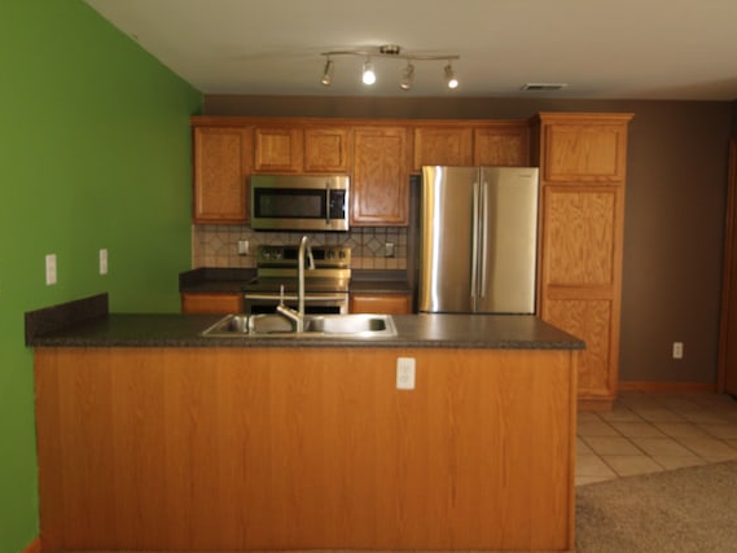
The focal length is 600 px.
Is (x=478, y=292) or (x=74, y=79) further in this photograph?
(x=478, y=292)

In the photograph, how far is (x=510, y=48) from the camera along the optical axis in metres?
3.58

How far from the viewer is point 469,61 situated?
12.7ft

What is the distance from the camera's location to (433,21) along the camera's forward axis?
3.12 m

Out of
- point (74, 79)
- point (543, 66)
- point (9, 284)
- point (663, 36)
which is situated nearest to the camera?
point (9, 284)

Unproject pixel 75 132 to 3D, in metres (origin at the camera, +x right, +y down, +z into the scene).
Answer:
(-1.32, -0.65, 2.71)

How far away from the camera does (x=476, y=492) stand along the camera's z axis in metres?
2.47

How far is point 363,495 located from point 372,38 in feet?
7.96

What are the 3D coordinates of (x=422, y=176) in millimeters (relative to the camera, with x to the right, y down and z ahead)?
(390, -716, 4334)

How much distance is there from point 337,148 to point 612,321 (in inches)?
95.9

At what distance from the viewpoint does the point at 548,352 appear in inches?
95.8

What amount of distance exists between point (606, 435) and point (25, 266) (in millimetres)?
3519

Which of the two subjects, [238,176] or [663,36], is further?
[238,176]

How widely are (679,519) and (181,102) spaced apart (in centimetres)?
402

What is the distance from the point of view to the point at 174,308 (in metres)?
4.20

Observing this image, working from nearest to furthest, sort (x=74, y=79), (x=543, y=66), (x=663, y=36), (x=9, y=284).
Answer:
(x=9, y=284)
(x=74, y=79)
(x=663, y=36)
(x=543, y=66)

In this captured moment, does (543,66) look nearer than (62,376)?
No

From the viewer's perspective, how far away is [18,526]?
2290 mm

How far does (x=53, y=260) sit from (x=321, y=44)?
6.38 ft

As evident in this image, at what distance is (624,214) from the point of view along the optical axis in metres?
4.96

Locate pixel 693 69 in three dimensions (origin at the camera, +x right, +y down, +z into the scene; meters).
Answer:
(2.15, -1.37, 4.01)

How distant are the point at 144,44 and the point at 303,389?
2370 millimetres

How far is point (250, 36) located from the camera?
11.2 ft
